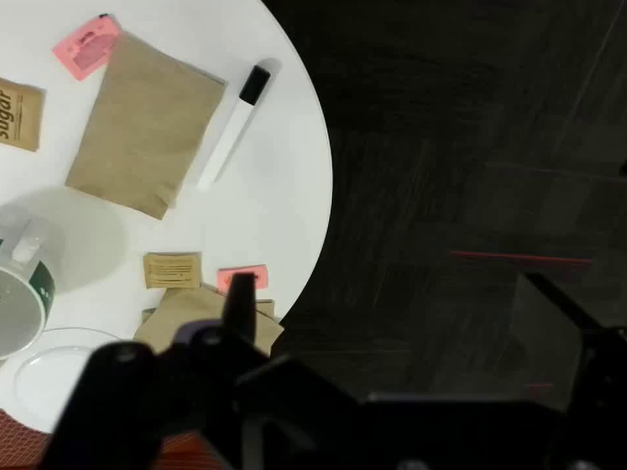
Give me the longest visible dimension of the brown napkin at (142, 127).
A) 16.4 cm
B) 7.6 cm
A) 16.4 cm

